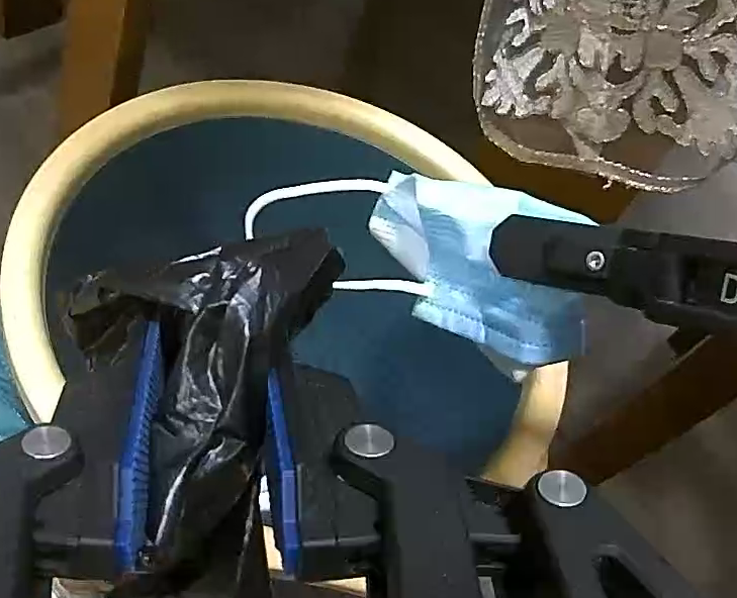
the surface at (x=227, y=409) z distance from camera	9.7 cm
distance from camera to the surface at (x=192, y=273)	11.4 cm
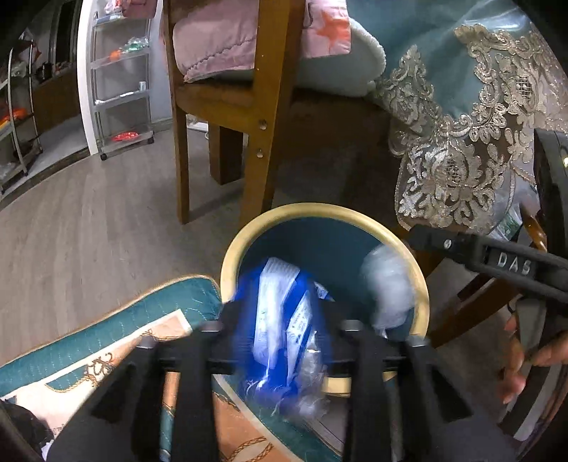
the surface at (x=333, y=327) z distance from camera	8.8 cm
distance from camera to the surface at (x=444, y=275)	62.3 cm
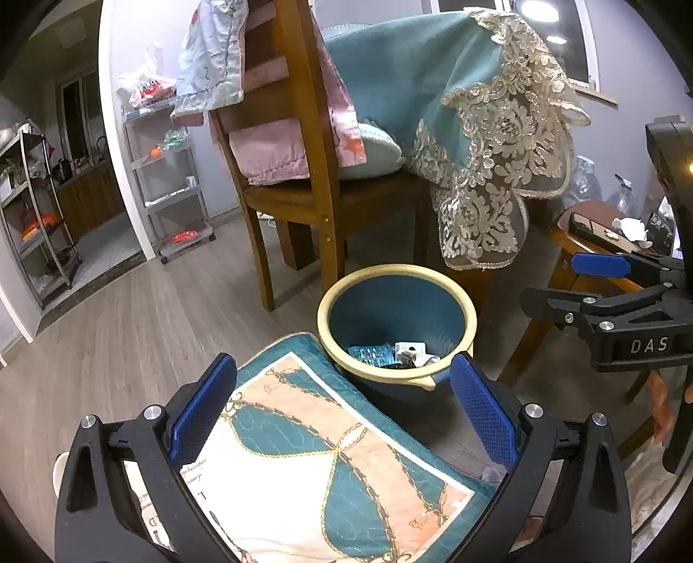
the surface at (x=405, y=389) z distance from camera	34.7 cm
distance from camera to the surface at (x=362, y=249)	112.0 cm
